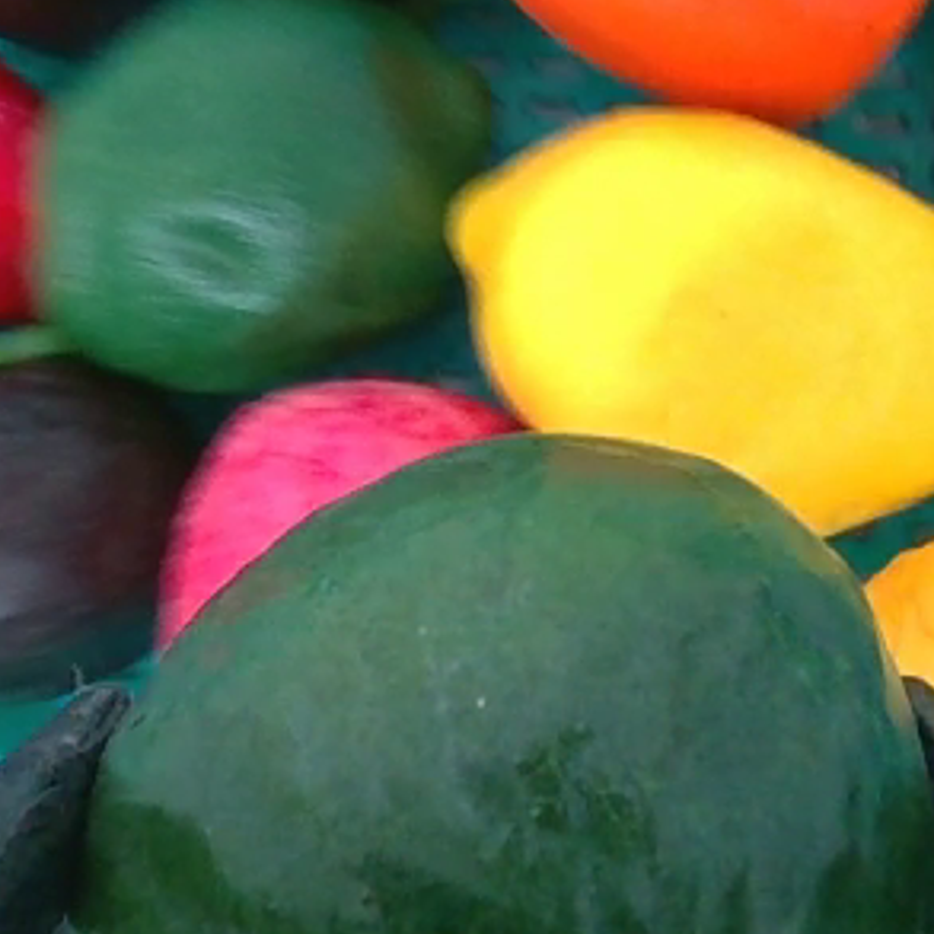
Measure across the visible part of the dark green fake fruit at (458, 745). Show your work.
Actual span ≈ 5.0 cm
Edge pixels: (109, 745), (916, 745)
Span in pixels = 916 - 109 = 807 px
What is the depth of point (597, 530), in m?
0.077
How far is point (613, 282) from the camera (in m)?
0.172
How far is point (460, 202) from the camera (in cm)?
19.9
